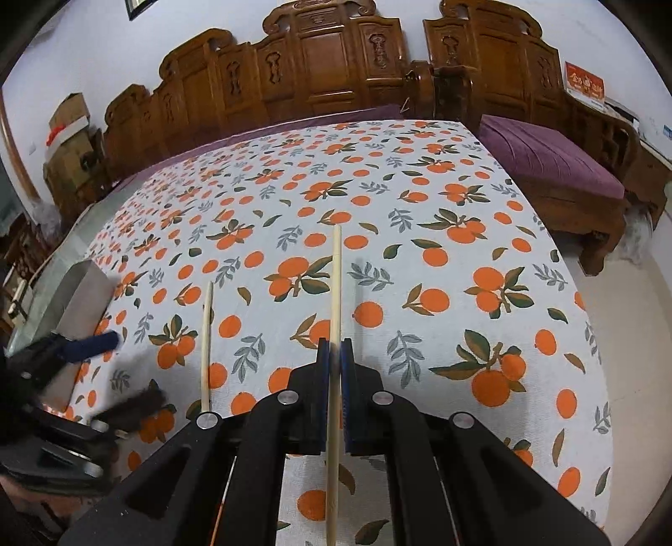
The surface at 122,354 and the surface at 168,116: which of them is farther from the lens? -> the surface at 168,116
What's the depth of the surface at 476,216 in this frame? -> about 0.231 meters
How far from the camera would you say the surface at 382,325 is? -> about 0.174 meters
Determine whether the surface at 503,435 is located at a distance greater than 0.085 meters from the camera. Write 1 for yes and 0 for no. -> 1
Determine whether the surface at 212,219 is positioned at a distance of less than 0.7 meters from the camera. Write 1 for yes and 0 for no. -> 1
From the camera, how far is the surface at 233,158? -> about 0.464 meters
